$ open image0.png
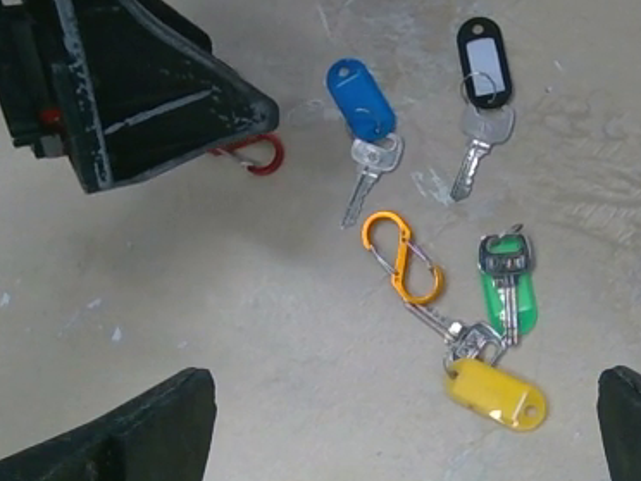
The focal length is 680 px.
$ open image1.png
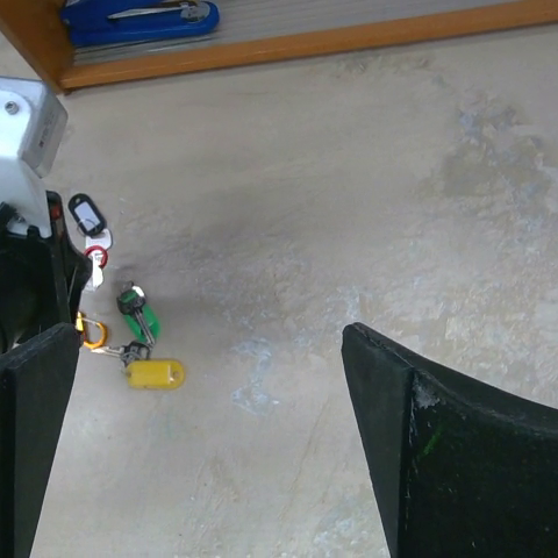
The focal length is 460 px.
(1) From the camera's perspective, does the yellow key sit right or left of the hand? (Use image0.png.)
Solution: right
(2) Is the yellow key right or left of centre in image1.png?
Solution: left
